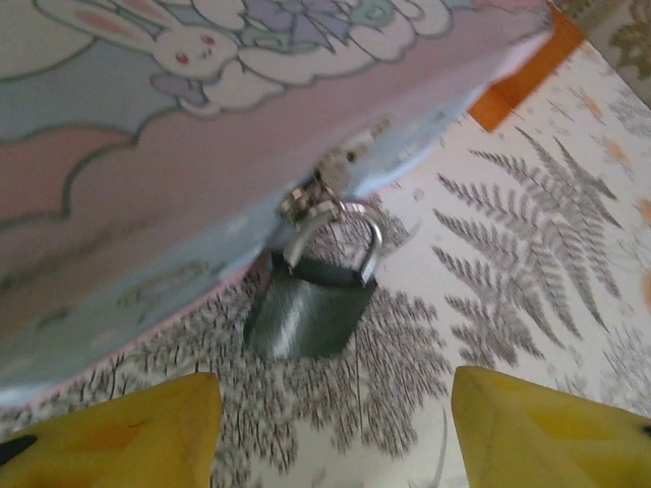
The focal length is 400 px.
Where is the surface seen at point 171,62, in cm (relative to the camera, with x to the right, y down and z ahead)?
(-2.5, -2.9, 6.2)

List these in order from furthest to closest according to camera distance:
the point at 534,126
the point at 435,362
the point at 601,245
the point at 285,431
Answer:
the point at 534,126, the point at 601,245, the point at 435,362, the point at 285,431

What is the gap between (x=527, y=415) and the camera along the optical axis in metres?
0.068

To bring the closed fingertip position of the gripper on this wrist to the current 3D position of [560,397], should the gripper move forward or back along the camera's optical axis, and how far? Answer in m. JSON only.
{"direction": "back", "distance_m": 0.021}

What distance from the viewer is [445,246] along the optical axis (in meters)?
0.164

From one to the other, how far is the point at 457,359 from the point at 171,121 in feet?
0.414

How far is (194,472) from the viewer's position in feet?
0.257

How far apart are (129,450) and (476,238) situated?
15.0 cm

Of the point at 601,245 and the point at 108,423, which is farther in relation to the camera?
the point at 601,245

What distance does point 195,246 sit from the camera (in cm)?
7.7

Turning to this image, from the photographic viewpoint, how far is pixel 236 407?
113 millimetres

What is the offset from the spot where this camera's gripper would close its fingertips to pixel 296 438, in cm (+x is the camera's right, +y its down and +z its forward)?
(-1.1, 2.2, 2.1)

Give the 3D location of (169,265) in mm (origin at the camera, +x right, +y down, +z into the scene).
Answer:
(-31, 4, 76)

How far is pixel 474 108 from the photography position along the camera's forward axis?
0.665ft

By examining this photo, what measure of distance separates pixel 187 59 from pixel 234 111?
12 mm

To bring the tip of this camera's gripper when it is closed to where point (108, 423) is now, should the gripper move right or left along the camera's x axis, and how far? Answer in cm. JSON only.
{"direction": "left", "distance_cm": 4.2}

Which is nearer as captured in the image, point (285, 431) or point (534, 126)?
point (285, 431)

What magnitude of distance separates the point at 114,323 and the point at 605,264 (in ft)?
0.702

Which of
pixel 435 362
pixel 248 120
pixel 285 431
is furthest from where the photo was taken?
pixel 435 362

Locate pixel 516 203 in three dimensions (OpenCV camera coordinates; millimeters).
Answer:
(90, -20, 190)

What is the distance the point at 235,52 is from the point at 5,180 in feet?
0.130

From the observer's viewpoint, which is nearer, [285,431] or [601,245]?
[285,431]

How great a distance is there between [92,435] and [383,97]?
0.082 meters

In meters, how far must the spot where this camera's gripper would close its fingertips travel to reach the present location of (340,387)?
0.034

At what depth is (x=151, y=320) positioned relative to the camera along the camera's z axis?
10.4 centimetres

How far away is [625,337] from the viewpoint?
0.587 ft

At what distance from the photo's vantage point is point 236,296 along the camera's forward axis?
4.96 inches
